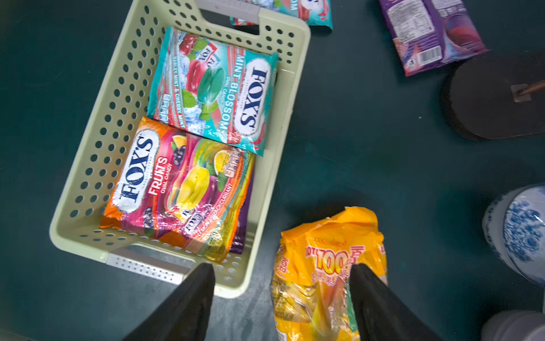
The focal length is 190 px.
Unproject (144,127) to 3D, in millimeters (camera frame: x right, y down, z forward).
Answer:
(-174, -47, 247)

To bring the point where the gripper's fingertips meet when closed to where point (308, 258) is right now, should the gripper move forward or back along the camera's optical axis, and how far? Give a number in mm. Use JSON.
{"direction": "forward", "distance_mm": 133}

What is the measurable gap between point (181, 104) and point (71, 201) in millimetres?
154

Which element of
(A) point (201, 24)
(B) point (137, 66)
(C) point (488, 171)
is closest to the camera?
(B) point (137, 66)

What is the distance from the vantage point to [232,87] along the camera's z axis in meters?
0.262

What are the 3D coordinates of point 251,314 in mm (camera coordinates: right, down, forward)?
(-38, 194, 270)

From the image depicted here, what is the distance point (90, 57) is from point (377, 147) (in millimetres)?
480

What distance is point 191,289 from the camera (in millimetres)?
76

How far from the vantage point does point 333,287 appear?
228mm

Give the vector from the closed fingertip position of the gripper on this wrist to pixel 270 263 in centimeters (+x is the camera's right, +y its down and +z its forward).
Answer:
(-1.2, 8.1, 18.4)

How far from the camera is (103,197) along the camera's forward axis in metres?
0.240

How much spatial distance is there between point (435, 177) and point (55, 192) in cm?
57.9

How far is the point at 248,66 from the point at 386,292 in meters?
0.271

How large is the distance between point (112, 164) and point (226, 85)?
6.74 inches

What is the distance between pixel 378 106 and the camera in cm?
31.0

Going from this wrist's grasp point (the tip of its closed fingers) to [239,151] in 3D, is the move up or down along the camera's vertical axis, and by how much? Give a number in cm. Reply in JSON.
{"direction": "up", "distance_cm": 7.1}

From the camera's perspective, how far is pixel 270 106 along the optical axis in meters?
0.278

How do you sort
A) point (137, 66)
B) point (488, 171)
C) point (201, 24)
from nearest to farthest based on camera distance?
point (137, 66) < point (201, 24) < point (488, 171)

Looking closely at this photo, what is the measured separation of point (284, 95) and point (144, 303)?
0.349 metres

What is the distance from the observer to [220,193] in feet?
0.801

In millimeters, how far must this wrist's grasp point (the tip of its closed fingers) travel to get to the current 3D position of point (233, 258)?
171

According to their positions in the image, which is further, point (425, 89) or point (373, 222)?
point (425, 89)

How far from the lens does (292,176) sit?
29.4 cm

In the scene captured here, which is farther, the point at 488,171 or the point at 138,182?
the point at 488,171

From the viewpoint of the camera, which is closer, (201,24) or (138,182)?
(138,182)

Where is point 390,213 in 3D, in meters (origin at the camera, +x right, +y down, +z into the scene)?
(0.170, 0.067, 0.291)

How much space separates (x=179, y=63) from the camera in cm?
26.1
